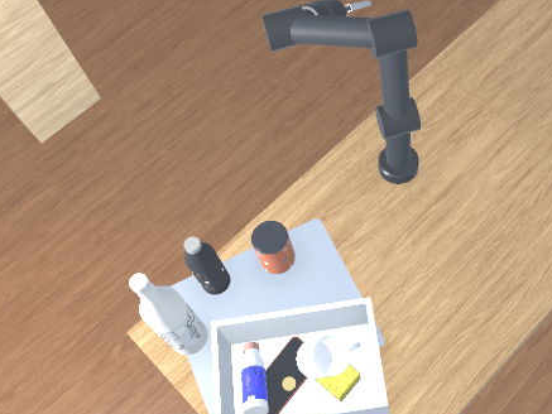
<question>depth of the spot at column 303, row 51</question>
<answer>about 9.0 feet</answer>
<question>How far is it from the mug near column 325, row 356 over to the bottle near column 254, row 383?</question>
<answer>about 0.5 feet</answer>
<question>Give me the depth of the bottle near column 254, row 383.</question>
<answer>about 4.1 feet</answer>
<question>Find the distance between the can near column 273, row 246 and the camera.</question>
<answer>about 4.4 feet</answer>
